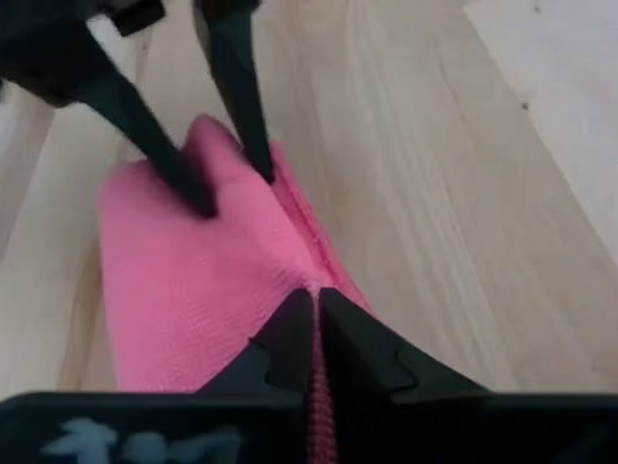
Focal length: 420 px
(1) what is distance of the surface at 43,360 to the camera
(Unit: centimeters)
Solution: 13.8 centimeters
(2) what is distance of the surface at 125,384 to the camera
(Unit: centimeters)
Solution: 11.5 centimeters
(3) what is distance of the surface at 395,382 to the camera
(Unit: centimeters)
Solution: 6.2 centimeters
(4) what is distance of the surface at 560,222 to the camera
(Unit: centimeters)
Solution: 16.4 centimeters
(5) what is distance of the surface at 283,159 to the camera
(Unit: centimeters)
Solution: 18.7 centimeters
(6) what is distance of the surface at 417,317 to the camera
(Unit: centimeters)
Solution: 14.5 centimeters
